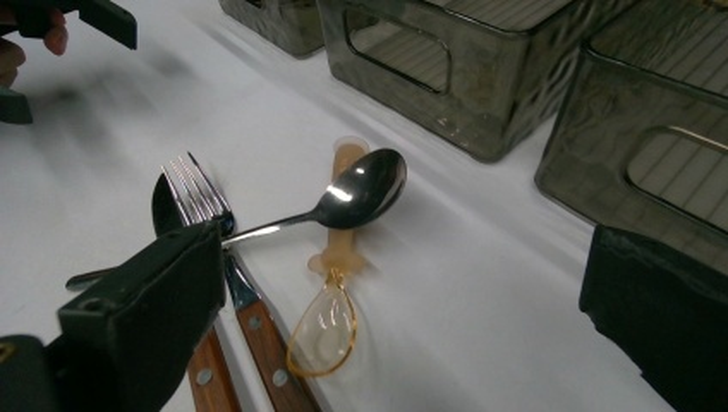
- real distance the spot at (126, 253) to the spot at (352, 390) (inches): 5.6
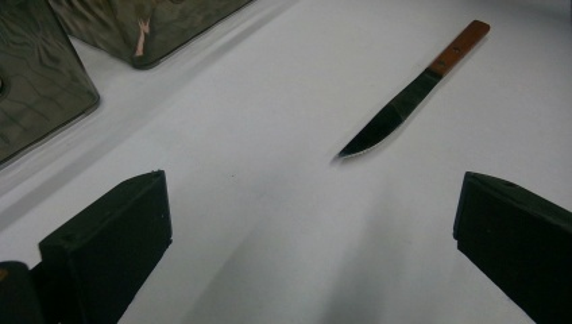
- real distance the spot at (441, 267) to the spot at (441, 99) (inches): 4.7
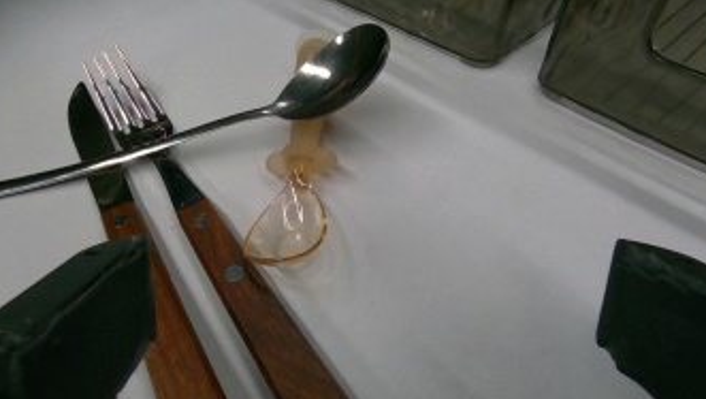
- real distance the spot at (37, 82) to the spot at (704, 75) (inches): 11.4
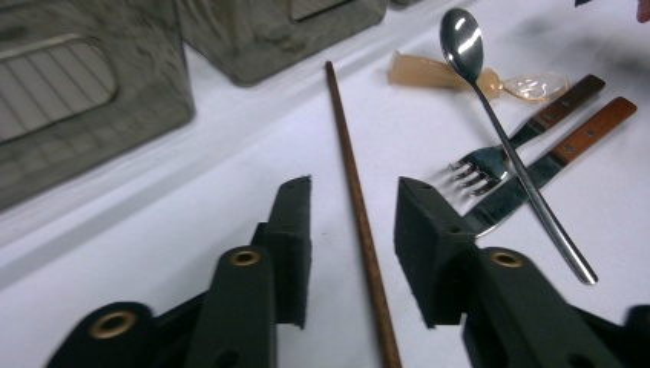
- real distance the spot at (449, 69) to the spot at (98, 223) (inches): 8.7
